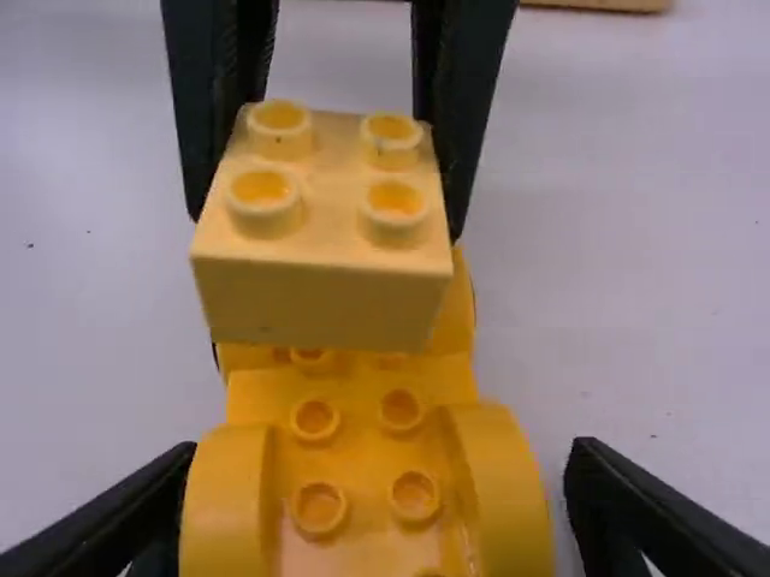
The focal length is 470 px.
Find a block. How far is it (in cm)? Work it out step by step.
Position in the image: (319, 298)
Opposite edges: (200, 218), (448, 233)
Size in pixels = sqrt((448 - 200)**2 + (233 - 218)**2) = 248 px
Actual size ~ 3.2 cm
Depth = focal length * actual size / size in pixels = 470 * 3.2 / 248 = 6.1 cm
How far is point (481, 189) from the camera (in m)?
0.18
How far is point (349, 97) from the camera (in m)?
0.23
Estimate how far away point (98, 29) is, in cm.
27.2
